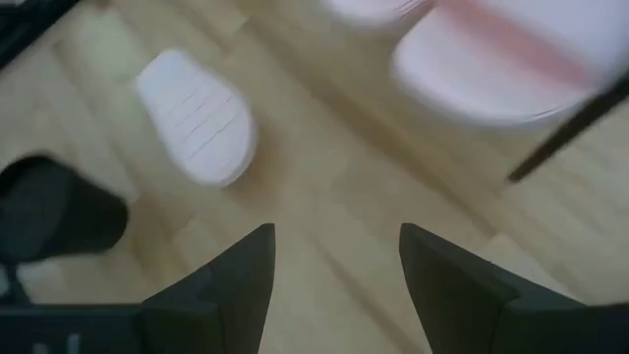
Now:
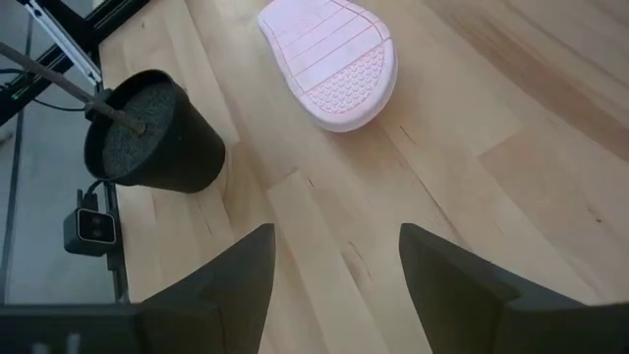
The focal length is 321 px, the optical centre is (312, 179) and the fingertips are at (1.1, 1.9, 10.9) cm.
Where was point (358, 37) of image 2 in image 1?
[222, 108]
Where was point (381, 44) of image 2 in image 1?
[240, 114]
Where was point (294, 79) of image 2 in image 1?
[177, 146]
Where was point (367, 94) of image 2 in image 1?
[233, 156]
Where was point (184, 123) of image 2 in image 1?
[84, 192]
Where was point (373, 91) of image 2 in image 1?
[239, 153]
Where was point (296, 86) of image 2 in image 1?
[180, 152]
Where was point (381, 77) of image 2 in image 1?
[243, 141]
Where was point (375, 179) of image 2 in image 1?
[262, 217]
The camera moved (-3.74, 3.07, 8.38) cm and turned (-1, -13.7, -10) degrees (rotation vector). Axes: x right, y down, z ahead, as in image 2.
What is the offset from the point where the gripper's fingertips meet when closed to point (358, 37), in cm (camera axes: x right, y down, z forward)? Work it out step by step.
Same point in image 1: (222, 108)
Lens distortion: small
Without the rotation = (222, 108) rotated by (1, 13.7, 10) degrees = (314, 97)
Parallax in y = 97 - 37 = 60 px
Pixels from centre = 97 - 179 = -82 px
Depth = (focal length · move down - pixels from centre · move ahead) / parallax = (321 · 3.07 - (-82) · 8.38) / 60 = (985.47 - (-687.16)) / 60 = 1672.63 / 60 = 27.9 cm
Right of the camera = (x - centre x) · depth / focal length = (358 - 312) · 27.9 / 321 = 4.0 cm
Down from the camera = (y - centre y) · depth / focal length = (37 - 179) · 27.9 / 321 = -12.3 cm
Offset = (right, down, depth) - fingertips = (4.0, -12.3, 27.9) - (1.1, 1.9, 10.9) = (2.9, -14.2, 17.0) cm
Between the fingers? no
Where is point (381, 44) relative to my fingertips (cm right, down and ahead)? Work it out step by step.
Same point in image 1: (240, 114)
Lens distortion: small
Without the rotation = (240, 114) rotated by (1, 13.7, 10) degrees = (330, 105)
Parallax in y = 105 - 44 = 61 px
Pixels from centre = 105 - 179 = -74 px
Depth = (focal length · move down - pixels from centre · move ahead) / parallax = (321 · 3.07 - (-74) · 8.38) / 61 = (985.47 - (-620.12)) / 61 = 1605.59 / 61 = 26.3 cm
Right of the camera = (x - centre x) · depth / focal length = (381 - 312) · 26.3 / 321 = 5.7 cm
Down from the camera = (y - centre y) · depth / focal length = (44 - 179) · 26.3 / 321 = -11.1 cm
Offset = (right, down, depth) - fingertips = (5.7, -11.1, 26.3) - (1.1, 1.9, 10.9) = (4.6, -13.0, 15.4) cm
Between the fingers? no
